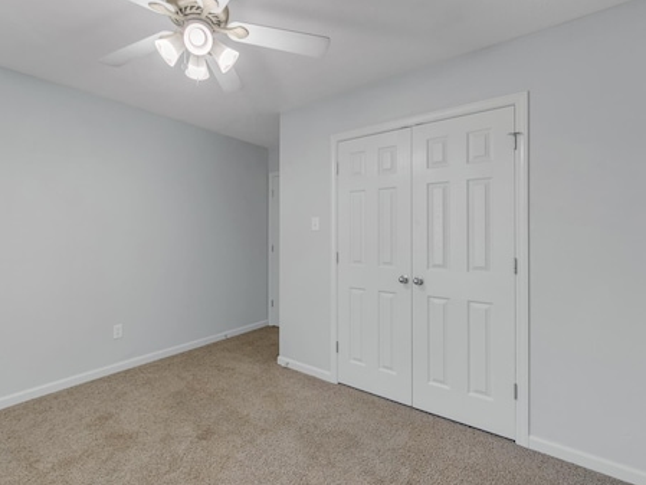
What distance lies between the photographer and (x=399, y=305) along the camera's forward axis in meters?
2.63

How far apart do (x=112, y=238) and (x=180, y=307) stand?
976 millimetres

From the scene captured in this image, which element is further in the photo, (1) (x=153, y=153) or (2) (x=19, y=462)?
(1) (x=153, y=153)

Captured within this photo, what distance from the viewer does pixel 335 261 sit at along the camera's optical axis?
293 cm

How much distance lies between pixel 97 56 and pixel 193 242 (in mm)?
1913

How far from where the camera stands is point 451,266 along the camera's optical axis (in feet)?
7.91

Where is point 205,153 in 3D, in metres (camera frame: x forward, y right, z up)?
(3.71, -1.30, 0.97)

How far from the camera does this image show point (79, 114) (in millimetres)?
2662

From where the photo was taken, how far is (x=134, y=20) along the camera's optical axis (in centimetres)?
178

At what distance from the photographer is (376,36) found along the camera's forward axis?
2076 mm

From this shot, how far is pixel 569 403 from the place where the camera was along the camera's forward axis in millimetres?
2065

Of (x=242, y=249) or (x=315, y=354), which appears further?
(x=242, y=249)

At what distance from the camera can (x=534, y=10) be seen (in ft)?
6.25

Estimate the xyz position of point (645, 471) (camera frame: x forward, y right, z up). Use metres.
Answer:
(1.89, 1.51, -1.08)

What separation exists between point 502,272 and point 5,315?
10.8 feet

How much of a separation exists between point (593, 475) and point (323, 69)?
108 inches

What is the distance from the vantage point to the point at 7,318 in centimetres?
229

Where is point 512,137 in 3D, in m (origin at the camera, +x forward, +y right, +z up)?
(2.18, 1.08, 0.61)

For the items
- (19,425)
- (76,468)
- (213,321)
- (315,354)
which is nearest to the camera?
(76,468)

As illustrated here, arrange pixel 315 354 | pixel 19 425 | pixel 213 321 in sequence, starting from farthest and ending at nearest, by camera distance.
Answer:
1. pixel 213 321
2. pixel 315 354
3. pixel 19 425

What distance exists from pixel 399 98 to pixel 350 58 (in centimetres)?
50

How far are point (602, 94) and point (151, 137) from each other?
3.28m
